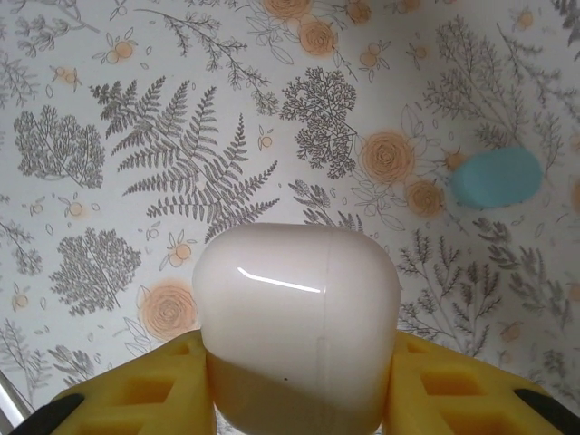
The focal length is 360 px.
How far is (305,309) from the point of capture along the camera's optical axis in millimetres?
67

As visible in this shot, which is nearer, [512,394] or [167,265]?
[512,394]

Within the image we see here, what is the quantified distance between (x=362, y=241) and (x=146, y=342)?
0.224 meters

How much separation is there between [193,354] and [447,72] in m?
0.283

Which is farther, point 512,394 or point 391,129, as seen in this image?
point 391,129

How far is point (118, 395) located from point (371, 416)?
1.80 inches

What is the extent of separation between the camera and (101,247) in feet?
0.816

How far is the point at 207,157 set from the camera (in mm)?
258

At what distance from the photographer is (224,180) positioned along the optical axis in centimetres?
25.8

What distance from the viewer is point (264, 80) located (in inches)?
10.44

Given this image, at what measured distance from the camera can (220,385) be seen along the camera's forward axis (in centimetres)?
6.6

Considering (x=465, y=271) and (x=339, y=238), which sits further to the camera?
(x=465, y=271)

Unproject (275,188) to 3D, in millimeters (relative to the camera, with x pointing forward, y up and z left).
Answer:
(260, 21, 12)

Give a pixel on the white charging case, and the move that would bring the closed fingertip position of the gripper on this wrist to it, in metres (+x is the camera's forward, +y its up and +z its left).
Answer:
(296, 308), offset (-0.026, 0.018, 0.000)

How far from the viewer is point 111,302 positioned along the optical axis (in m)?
0.246

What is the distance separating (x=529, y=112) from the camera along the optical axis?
278 millimetres

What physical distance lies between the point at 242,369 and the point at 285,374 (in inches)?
0.43

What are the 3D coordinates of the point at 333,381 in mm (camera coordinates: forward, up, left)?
(71, -33, -8)
